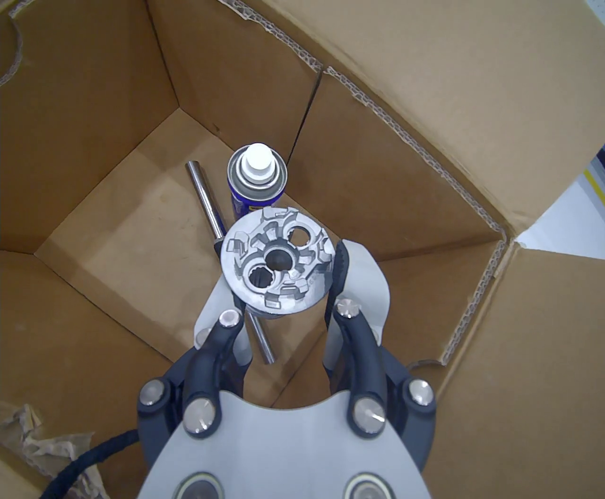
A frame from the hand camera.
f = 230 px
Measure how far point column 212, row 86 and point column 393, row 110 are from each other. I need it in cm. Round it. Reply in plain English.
Approximately 15 cm.
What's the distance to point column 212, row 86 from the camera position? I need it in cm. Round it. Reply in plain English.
Looks like 18 cm.
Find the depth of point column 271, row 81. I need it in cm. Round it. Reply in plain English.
It's roughly 14 cm from the lens.
